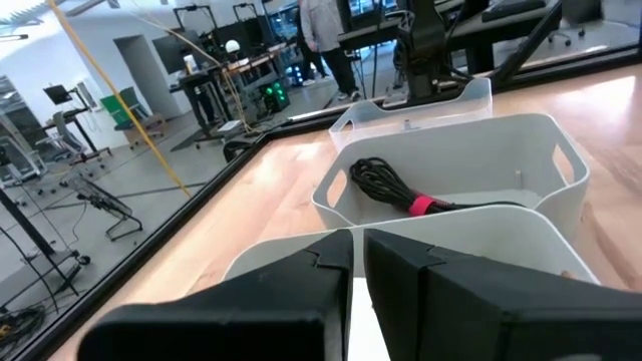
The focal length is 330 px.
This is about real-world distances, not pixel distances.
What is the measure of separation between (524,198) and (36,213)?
4.600 metres

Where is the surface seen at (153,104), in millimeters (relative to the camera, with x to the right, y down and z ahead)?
(-2663, -1244, 5065)

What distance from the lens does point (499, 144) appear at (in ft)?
1.074

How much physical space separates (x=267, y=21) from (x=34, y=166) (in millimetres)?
3468

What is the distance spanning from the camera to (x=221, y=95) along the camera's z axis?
12.155ft

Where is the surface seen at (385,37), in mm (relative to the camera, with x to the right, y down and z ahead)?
(213, -503, 1110)

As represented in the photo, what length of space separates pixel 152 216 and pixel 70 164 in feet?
8.668

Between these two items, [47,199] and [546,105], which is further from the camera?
[47,199]

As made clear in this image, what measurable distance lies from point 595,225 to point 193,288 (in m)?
0.393

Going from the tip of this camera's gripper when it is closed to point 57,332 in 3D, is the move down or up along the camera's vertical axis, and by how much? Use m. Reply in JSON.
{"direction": "down", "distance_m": 0.142}

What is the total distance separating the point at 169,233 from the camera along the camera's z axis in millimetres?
494

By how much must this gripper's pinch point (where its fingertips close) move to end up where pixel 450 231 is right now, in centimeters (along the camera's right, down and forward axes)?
(7.2, 1.1, 10.0)

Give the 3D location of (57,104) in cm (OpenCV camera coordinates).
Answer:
(-386.7, -115.3, 466.9)

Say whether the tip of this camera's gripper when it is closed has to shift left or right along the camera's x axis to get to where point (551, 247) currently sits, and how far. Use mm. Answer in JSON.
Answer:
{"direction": "right", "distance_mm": 109}

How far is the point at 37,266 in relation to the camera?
249.2cm

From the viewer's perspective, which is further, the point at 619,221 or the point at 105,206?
the point at 105,206

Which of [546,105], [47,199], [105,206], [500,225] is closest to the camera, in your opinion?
[500,225]

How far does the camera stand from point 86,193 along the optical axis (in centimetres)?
268.4

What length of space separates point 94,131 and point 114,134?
0.262 m

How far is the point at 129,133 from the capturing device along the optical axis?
5006 mm

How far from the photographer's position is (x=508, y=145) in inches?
12.71

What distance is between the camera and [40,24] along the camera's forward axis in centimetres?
448.9

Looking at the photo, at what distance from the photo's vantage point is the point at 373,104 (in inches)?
20.66

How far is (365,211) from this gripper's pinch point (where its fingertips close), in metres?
0.275

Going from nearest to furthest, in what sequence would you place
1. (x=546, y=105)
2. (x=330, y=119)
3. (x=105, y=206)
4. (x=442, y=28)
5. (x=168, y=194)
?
1. (x=546, y=105)
2. (x=442, y=28)
3. (x=330, y=119)
4. (x=105, y=206)
5. (x=168, y=194)

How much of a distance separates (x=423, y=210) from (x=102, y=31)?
5.734 m

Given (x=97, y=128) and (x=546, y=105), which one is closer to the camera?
(x=546, y=105)
